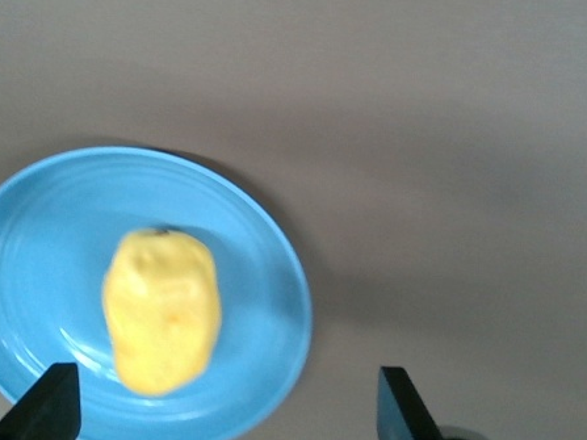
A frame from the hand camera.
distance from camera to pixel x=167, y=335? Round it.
approx. 25 cm

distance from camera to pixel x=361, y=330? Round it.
approx. 32 cm

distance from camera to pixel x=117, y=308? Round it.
approx. 25 cm

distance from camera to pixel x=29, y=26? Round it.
approx. 24 cm

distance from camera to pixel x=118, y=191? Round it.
approx. 27 cm

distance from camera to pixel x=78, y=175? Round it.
approx. 26 cm

